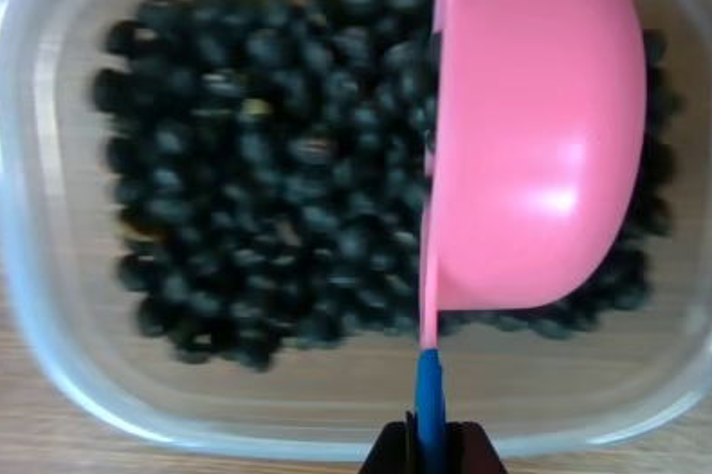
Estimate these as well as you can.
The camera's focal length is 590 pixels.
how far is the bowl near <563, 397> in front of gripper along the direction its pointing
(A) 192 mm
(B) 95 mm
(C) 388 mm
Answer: B
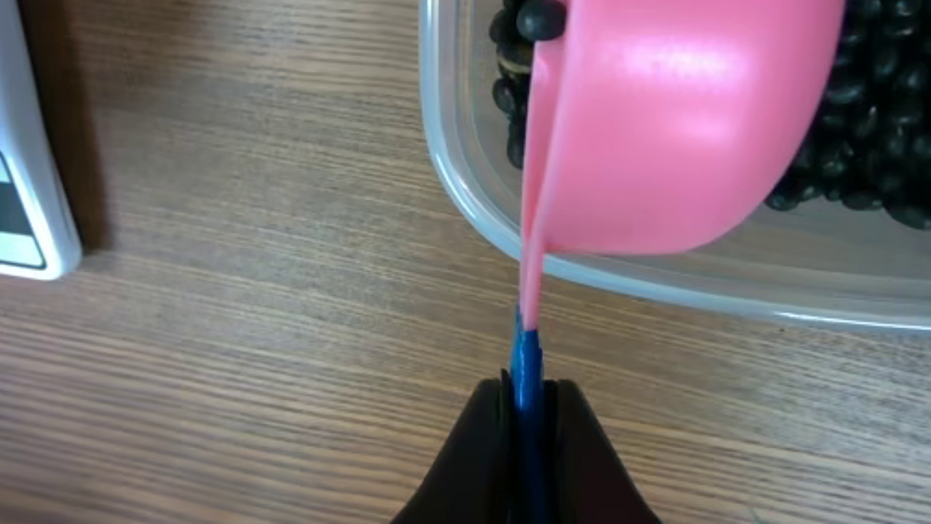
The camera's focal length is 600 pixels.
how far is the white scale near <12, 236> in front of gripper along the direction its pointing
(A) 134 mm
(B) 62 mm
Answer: A
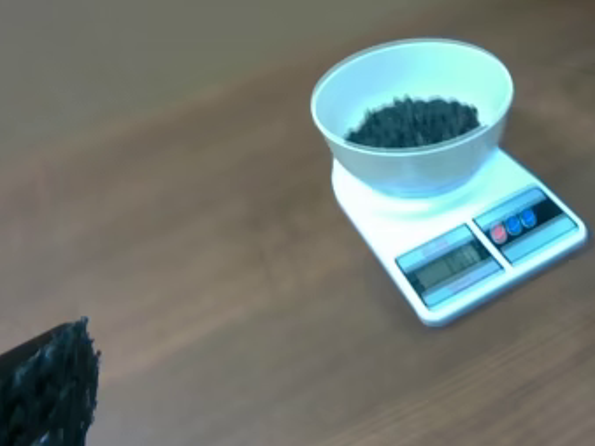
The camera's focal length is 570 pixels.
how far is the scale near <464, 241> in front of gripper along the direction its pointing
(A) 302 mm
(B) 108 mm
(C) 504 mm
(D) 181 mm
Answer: A
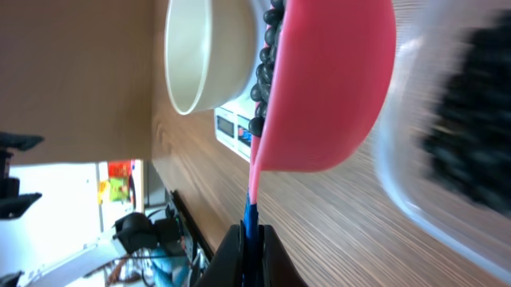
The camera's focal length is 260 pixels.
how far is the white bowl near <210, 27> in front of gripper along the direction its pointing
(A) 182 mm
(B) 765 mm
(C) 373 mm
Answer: A
